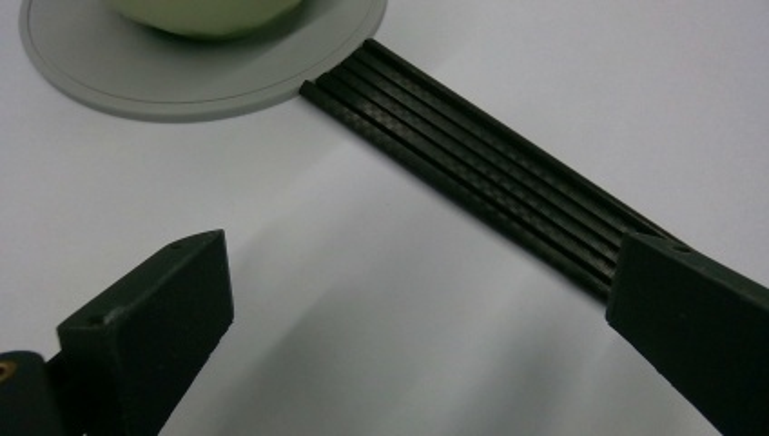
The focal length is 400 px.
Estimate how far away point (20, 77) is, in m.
0.155
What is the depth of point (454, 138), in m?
0.141
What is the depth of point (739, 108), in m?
0.156
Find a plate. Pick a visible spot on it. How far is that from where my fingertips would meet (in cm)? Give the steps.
Where the fingertips would meet: pixel (418, 244), depth ≈ 11.4 cm
Plate: pixel (180, 82), depth ≈ 14.9 cm
Forward = object depth − fingertip depth = 14.9 − 11.4 = 3.5 cm
Right of the fingertips ≈ -8.7 cm
Down from the fingertips ≈ -5.9 cm
Total distance = √(forward² + right² + down²) = √(3.5² + (-8.7)² + (-5.9)²) = 11.1 cm
